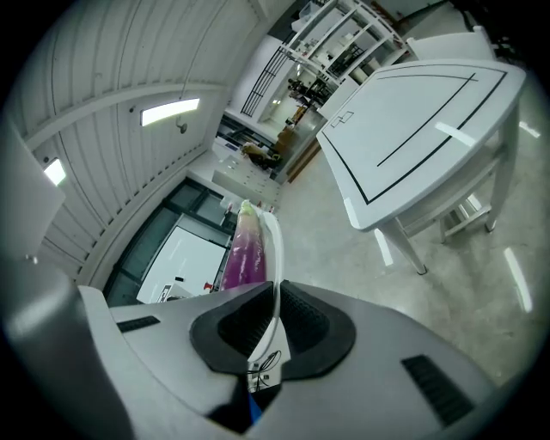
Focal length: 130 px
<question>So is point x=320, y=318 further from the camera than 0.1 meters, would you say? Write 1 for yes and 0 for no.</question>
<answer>0</answer>
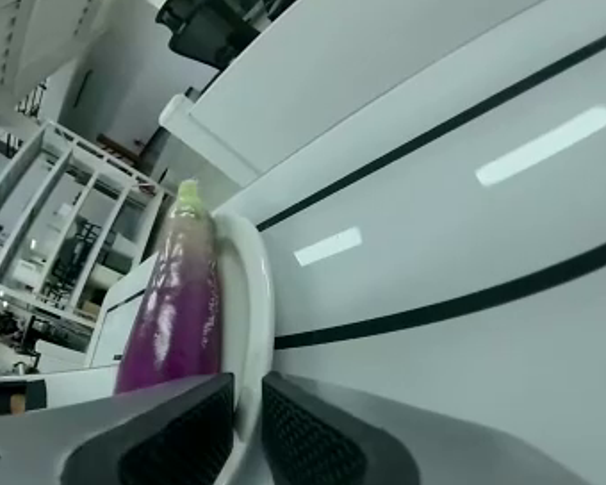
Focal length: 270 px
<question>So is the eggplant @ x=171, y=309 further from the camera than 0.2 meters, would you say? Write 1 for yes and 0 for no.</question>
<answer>0</answer>
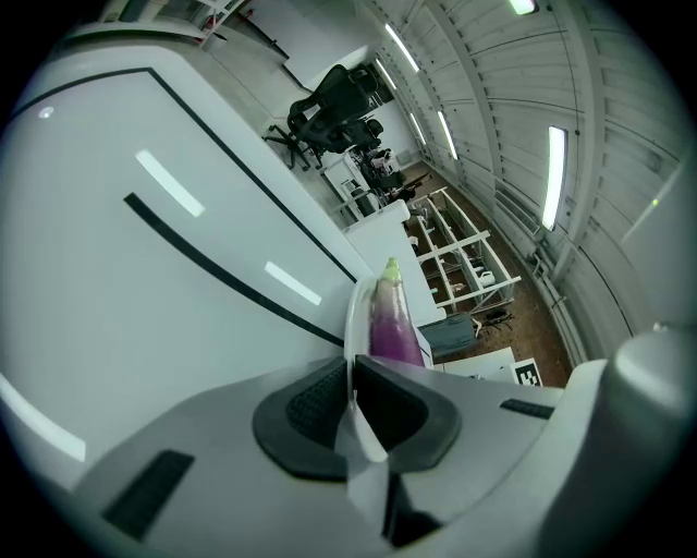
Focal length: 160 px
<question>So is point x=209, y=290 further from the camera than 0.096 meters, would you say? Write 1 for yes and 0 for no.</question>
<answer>0</answer>
